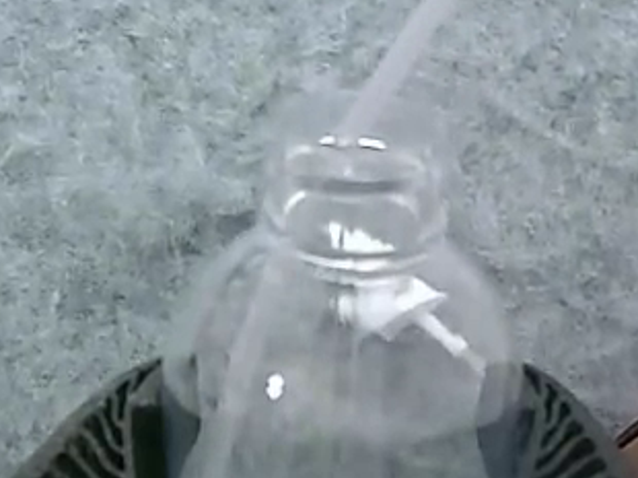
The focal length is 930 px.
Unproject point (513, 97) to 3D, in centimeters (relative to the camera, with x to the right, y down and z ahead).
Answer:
(5.7, -4.2, 27.0)

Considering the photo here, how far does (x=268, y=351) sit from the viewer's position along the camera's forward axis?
154 mm

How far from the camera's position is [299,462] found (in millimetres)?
152

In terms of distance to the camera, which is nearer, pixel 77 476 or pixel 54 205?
pixel 77 476

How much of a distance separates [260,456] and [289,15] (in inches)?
6.11

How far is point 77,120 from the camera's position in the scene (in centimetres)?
24.5

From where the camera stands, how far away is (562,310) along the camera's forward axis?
0.239m

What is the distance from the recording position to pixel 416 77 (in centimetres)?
26.6

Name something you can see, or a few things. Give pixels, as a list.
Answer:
- thin white tube [427,23]
- clear bottle [332,328]

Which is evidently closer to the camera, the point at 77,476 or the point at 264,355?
the point at 77,476

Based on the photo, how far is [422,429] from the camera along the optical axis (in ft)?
0.496

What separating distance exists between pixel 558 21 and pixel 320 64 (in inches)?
3.18

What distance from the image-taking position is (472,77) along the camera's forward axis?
0.891 feet

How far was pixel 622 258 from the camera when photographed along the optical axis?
24.8 cm

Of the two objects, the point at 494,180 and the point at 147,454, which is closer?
the point at 147,454

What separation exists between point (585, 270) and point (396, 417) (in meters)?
0.114

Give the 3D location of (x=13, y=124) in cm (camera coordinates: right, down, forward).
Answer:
(-7.7, -2.9, 24.1)

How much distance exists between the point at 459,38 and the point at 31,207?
0.133m
